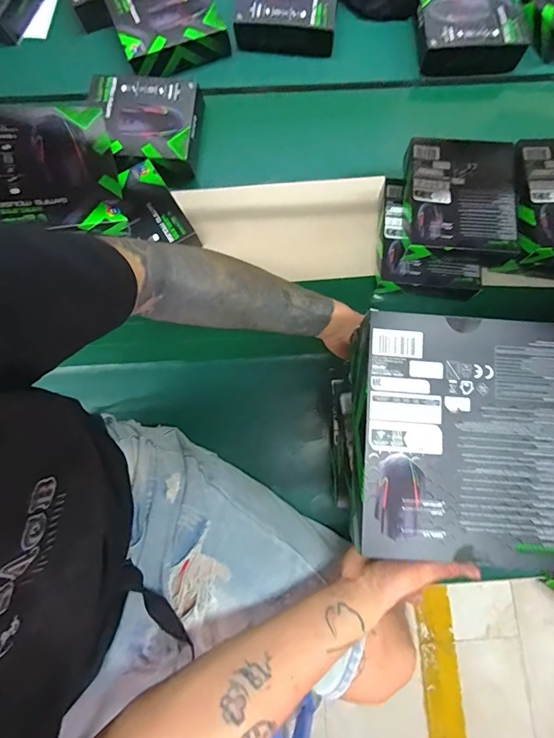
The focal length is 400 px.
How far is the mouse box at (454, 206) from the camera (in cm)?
60.7
